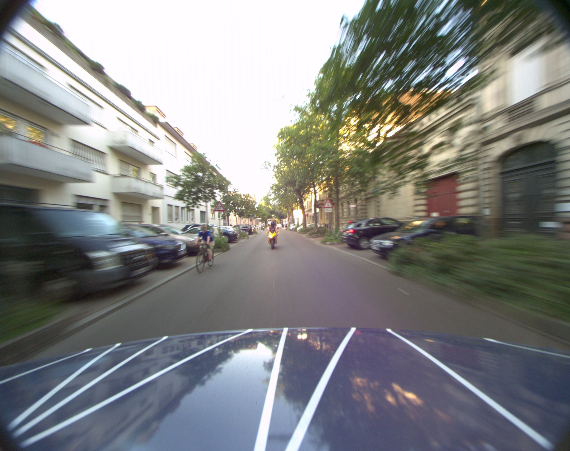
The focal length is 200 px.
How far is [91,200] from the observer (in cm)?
1095

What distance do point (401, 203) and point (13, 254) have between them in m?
18.5

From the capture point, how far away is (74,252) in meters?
3.87

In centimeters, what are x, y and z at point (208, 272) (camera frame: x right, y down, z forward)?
(-286, 164, 741)

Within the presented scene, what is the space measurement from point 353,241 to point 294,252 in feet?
10.4

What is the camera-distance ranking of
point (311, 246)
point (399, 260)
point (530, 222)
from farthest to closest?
point (311, 246), point (530, 222), point (399, 260)

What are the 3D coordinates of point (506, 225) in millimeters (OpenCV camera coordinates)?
(9747, -95, 8850)

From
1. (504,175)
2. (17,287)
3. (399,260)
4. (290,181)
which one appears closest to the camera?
(17,287)

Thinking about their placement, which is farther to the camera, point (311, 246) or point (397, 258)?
point (311, 246)

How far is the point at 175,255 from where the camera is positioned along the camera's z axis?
704 centimetres

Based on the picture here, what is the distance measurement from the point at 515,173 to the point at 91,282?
14512 mm

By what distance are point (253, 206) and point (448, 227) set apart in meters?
29.7

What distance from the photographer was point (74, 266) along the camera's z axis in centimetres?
381

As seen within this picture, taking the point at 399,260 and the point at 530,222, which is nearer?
the point at 399,260

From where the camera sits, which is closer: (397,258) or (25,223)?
(25,223)

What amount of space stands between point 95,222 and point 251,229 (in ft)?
83.3

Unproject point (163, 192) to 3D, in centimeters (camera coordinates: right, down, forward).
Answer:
(-964, -275, 1568)

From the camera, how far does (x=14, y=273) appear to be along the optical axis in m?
3.71

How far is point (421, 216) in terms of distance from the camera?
1337 centimetres

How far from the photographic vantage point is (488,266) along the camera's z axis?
4002 millimetres

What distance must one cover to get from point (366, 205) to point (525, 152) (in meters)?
12.8

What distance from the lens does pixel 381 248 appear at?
23.4 feet

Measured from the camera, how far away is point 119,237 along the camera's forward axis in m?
5.41
